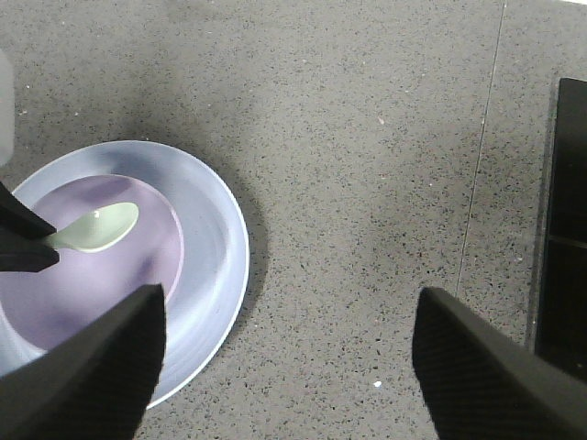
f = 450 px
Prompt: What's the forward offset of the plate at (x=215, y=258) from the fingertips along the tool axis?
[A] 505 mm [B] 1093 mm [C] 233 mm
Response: C

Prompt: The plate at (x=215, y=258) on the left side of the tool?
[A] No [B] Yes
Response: B

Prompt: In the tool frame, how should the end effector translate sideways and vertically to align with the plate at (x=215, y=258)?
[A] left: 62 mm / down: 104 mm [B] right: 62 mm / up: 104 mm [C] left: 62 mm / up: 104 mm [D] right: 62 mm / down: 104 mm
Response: A

